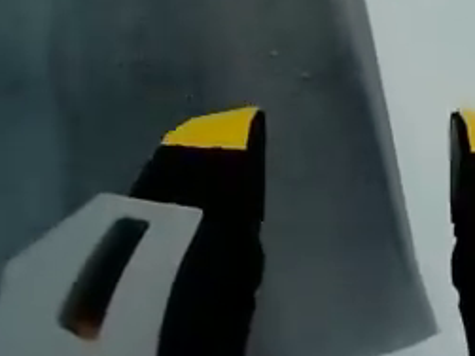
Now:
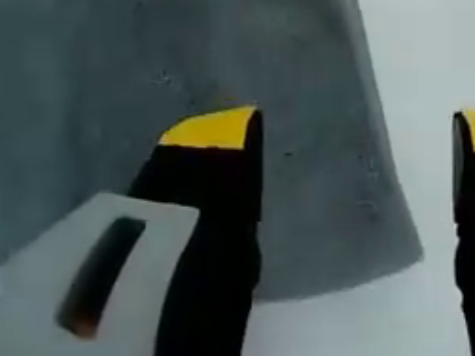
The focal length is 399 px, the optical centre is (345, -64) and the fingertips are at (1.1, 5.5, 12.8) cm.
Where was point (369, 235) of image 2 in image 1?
[382, 309]
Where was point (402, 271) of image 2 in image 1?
[414, 345]
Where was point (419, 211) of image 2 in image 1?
[432, 284]
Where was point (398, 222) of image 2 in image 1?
[411, 296]
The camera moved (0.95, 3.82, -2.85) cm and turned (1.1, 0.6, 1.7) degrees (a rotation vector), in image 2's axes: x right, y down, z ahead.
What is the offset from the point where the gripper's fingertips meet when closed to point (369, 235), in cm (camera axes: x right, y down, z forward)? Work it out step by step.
Match in image 1: (382, 309)
Lens distortion: too large to triangulate
Estimated depth ≈ 16.0 cm
Right of the camera ≈ 1.2 cm
Down from the camera ≈ 15.2 cm
Offset = (right, down, depth) − fingertips = (1.2, 15.2, 16.0) − (1.1, 5.5, 12.8) = (0.1, 9.7, 3.2) cm
Between the fingers? no
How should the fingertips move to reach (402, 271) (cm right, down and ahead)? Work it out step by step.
Match in image 1: (414, 345)
Lens distortion: too large to triangulate
Estimated depth ≈ 15.0 cm
Right of the camera ≈ 2.9 cm
Down from the camera ≈ 17.4 cm
Offset = (right, down, depth) − fingertips = (2.9, 17.4, 15.0) − (1.1, 5.5, 12.8) = (1.8, 11.9, 2.2) cm
Between the fingers? no
